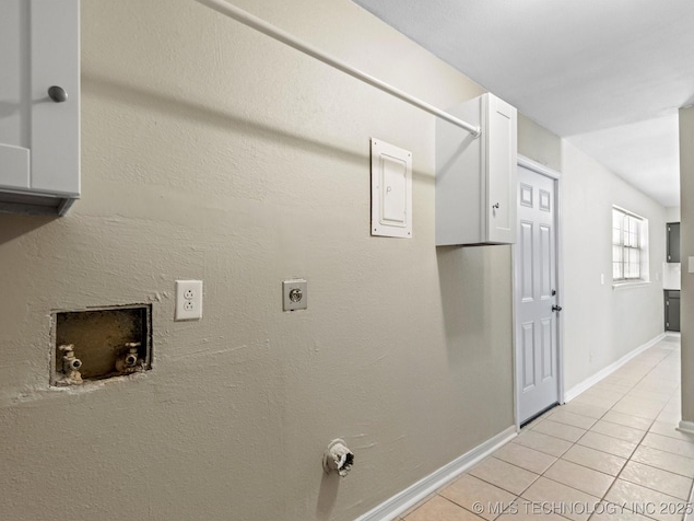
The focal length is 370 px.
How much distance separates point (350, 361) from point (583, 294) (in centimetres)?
321

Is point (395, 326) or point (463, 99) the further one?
point (463, 99)

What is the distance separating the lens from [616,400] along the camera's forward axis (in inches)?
137

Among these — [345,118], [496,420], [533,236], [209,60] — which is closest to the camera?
[209,60]

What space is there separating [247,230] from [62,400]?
0.74 m

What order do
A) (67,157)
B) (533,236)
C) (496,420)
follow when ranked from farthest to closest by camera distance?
(533,236) > (496,420) > (67,157)

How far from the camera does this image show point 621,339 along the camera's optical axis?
187 inches

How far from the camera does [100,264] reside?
1.06 metres

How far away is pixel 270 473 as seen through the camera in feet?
4.64

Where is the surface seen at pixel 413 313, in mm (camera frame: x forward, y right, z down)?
(1994, 363, 287)

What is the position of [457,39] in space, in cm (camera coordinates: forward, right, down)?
(199, 60, -119)

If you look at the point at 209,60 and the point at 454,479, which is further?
the point at 454,479

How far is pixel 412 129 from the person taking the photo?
78.2 inches

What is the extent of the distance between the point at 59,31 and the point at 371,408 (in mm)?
1712

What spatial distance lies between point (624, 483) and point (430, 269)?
5.52 feet

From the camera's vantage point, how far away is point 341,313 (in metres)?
1.66

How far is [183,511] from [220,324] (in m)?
0.61

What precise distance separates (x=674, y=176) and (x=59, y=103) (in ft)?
21.8

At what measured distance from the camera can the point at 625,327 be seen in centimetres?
492

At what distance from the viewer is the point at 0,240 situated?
925mm

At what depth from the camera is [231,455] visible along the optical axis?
131cm

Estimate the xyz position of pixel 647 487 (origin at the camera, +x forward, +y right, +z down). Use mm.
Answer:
(2087, 1708, 1287)

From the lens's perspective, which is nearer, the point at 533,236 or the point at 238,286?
the point at 238,286
